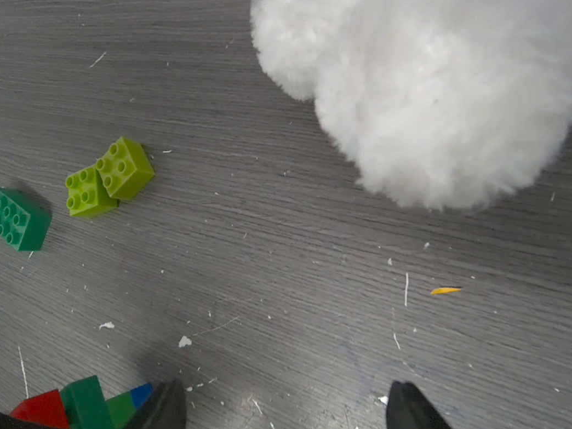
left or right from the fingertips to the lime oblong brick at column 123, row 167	Left.
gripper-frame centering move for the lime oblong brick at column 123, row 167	Left by 12.9 cm and down by 2.2 cm.
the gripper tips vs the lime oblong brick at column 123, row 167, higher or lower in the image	Lower.
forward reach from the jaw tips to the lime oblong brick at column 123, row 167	19.1 cm.
